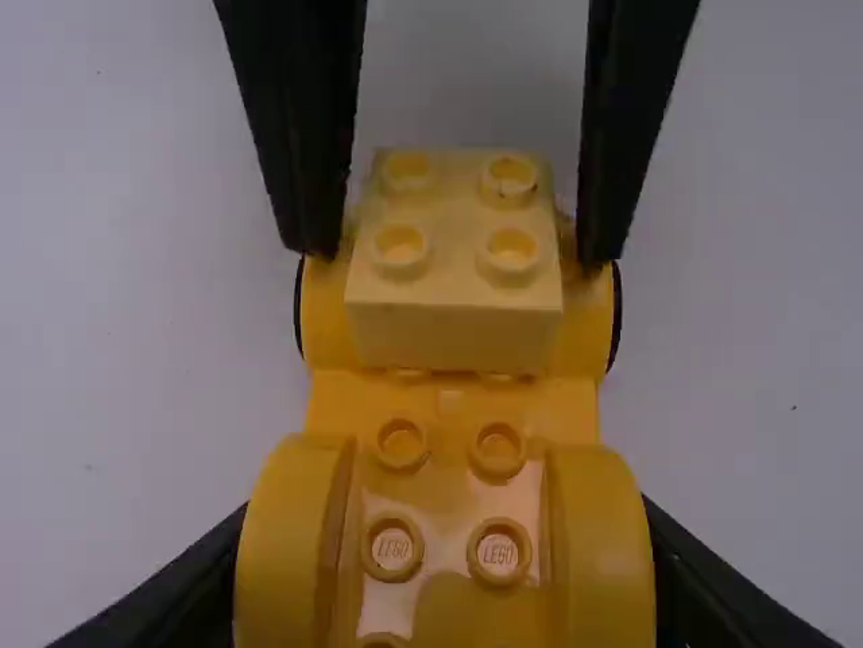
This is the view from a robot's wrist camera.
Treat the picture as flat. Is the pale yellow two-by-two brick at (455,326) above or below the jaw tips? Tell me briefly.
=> In the picture, the pale yellow two-by-two brick at (455,326) is above the jaw tips.
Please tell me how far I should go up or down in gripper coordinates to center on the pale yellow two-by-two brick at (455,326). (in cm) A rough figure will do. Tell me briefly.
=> You'd move 4 centimetres up.
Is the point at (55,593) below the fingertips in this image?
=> Yes.
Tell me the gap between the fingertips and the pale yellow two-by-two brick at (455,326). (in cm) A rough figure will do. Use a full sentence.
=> The separation between the fingertips and the pale yellow two-by-two brick at (455,326) measures 4 centimetres.
